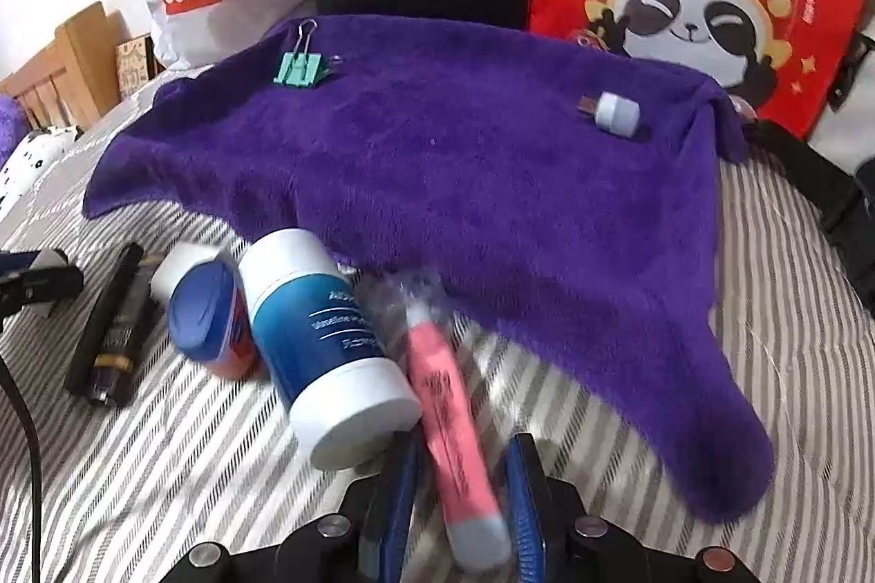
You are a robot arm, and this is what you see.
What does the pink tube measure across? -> About 0.014 m.
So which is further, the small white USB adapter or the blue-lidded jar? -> The small white USB adapter.
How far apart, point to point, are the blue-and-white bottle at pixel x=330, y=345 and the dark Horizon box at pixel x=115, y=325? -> About 0.121 m.
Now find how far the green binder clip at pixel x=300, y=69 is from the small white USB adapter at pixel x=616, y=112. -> About 0.221 m.
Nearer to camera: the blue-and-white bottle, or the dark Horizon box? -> The blue-and-white bottle.
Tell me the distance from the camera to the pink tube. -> About 0.121 m.
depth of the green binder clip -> About 0.249 m.
